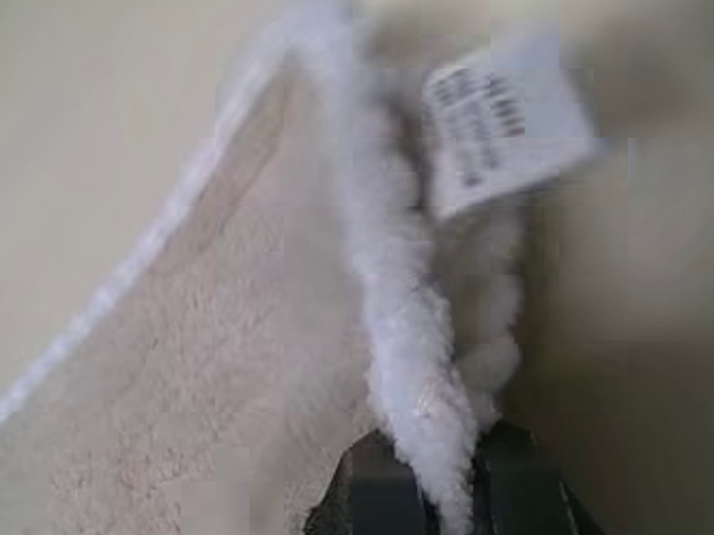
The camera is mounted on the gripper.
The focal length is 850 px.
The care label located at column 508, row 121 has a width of 1.8 cm.
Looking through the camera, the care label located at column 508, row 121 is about 9.6 cm away.
